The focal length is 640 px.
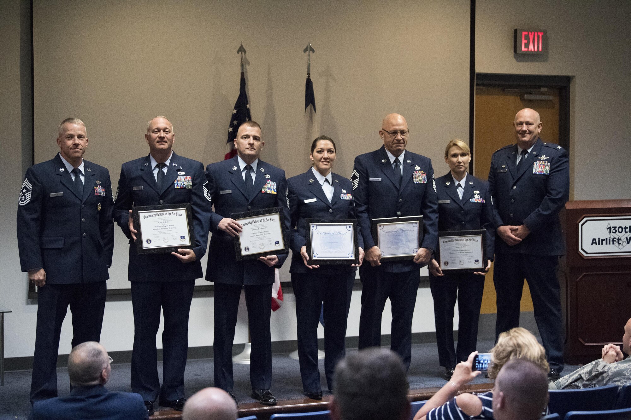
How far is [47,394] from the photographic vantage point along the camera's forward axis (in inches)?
154

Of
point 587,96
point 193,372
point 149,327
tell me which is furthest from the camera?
point 587,96

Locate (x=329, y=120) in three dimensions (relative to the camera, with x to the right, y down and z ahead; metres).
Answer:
(0.13, -0.82, 5.81)

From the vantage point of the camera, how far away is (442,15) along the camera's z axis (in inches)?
240

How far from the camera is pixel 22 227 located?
12.7 ft

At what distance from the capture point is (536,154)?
15.8 ft

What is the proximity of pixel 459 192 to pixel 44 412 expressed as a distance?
10.9 ft

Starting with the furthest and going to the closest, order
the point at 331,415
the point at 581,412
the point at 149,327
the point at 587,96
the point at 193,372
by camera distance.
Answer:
the point at 587,96
the point at 193,372
the point at 149,327
the point at 581,412
the point at 331,415

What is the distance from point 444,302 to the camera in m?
4.74

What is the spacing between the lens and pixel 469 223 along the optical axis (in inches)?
188

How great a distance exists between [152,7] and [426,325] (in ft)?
12.5

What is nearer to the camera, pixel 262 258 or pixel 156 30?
pixel 262 258

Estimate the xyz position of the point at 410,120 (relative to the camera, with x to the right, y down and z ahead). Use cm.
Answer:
(90, -85, 601)

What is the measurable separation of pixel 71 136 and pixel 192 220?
92 cm

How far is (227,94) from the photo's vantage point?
18.2 ft

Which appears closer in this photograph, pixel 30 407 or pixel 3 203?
pixel 30 407

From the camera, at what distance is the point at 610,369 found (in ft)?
10.7

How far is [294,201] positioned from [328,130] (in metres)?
1.67

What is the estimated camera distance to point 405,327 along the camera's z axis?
4.54 m

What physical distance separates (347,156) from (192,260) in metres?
2.35

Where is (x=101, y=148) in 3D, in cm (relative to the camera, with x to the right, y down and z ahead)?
(-179, -51, 530)

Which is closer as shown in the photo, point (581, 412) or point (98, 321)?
point (581, 412)

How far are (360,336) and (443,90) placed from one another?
271cm
